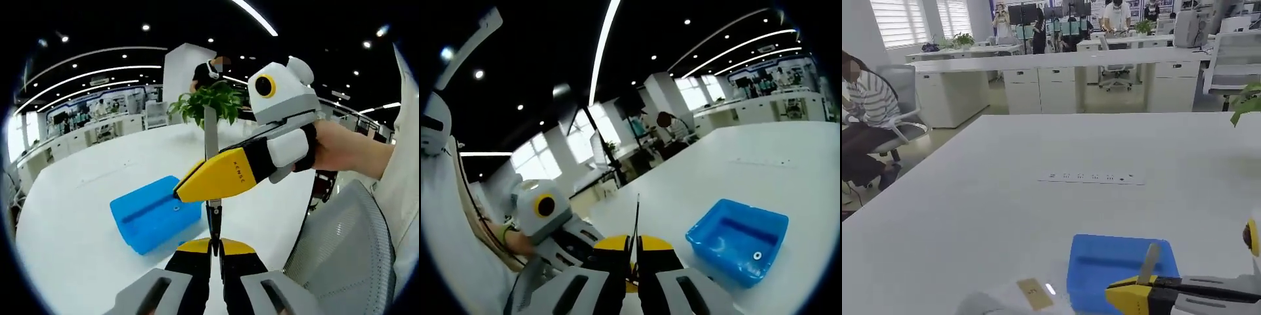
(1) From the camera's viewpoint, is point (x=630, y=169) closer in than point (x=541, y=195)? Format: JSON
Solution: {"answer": false}
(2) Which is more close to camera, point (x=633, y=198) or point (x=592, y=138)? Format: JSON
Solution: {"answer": "point (x=633, y=198)"}
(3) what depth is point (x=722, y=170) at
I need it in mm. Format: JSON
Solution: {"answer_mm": 427}
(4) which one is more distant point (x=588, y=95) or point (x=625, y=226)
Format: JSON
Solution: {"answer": "point (x=588, y=95)"}
